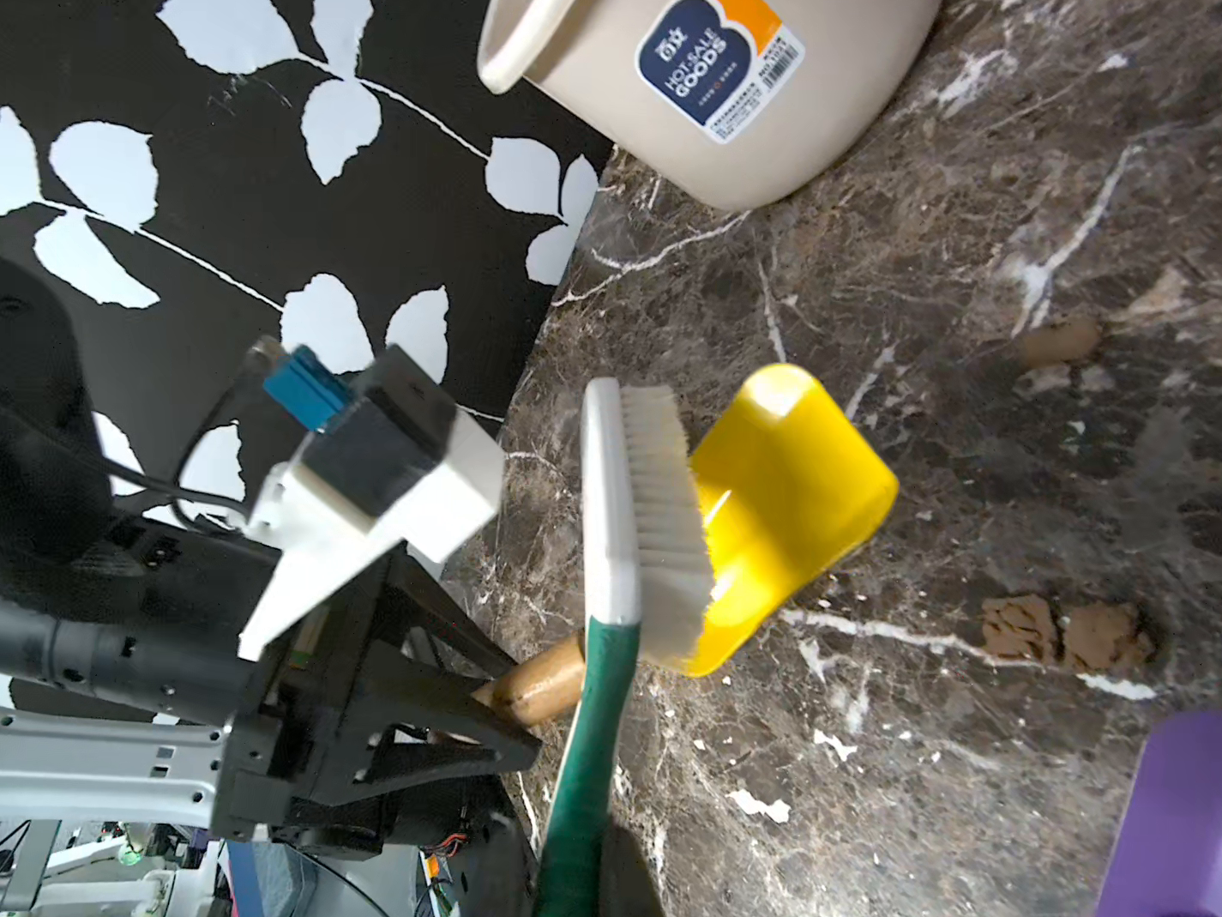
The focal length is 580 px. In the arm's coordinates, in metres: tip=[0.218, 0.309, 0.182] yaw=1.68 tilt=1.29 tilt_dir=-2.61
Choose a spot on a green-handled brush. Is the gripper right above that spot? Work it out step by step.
Green-handled brush: pixel (659, 573)
Where the gripper would land: (1018, 900)
Error right in the picture ≈ 0.014 m, after correcting for the viewing angle (in raw pixels, the point is left of the landing spot)
Error up in the picture ≈ 0.047 m
Picture right, in the arm's axes = (cos(yaw), sin(yaw)) = (cos(1.68), sin(1.68)) = (-0.109, 0.994)
Picture up, in the arm's axes = (-sin(yaw), cos(yaw)) = (-0.994, -0.109)
Move = error right * picture right + error up * picture up = 0.014 * (-0.109, 0.994) + 0.047 * (-0.994, -0.109) = (-0.048, 0.009) m
New position = tip + move = (0.218, 0.309) + (-0.048, 0.009) = (0.170, 0.318) m
Distance to move = sqrt((-0.048)^2 + 0.009^2) = 0.049 m
Lined up (within 0.02 m)? 0.049 >= 0.02, so no
